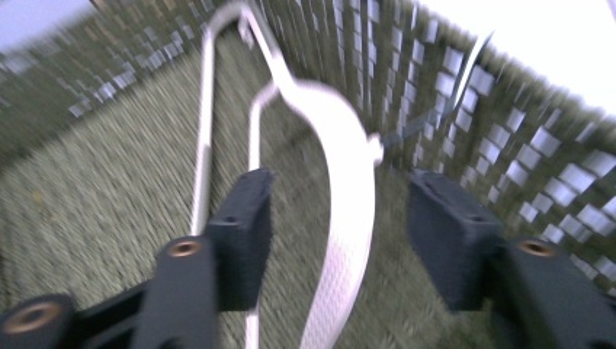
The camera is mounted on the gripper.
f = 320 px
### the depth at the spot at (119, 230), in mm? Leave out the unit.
219

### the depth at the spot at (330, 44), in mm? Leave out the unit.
173

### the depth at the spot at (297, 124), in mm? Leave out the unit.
232

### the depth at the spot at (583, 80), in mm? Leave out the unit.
81

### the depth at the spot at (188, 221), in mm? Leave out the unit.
213

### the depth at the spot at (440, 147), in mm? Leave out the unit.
146

